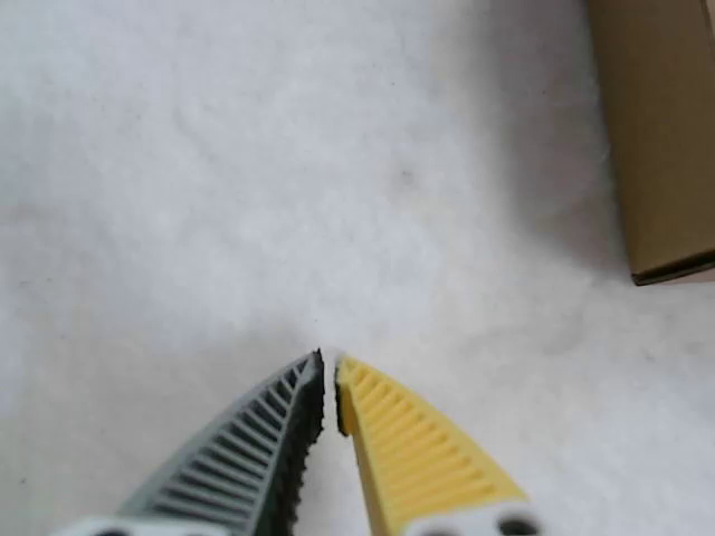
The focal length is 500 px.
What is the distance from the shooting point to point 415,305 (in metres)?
0.150

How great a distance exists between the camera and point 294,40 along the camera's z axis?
0.166 meters

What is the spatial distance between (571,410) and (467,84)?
0.104 metres

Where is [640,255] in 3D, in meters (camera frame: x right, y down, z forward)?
(0.078, -0.004, 0.140)

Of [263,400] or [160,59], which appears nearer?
[263,400]

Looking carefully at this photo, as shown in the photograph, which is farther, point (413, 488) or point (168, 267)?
point (168, 267)

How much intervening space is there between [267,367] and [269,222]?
0.044m

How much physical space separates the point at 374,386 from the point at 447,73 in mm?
103

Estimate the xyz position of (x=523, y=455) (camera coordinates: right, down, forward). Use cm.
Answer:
(4.6, 5.2, 14.1)

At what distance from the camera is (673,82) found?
4.58 inches

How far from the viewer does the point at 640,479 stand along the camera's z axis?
13.9 centimetres

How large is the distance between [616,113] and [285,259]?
0.106 metres

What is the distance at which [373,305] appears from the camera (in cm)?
15.0

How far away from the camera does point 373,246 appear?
153 mm

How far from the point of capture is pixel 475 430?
0.467 ft

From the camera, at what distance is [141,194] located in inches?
6.24

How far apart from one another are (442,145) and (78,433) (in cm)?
13.9

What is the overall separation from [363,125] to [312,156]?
1.9 centimetres

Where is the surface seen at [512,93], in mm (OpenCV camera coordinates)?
(48, -55, 159)

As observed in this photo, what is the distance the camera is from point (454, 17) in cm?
16.5

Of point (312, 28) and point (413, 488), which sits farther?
point (312, 28)
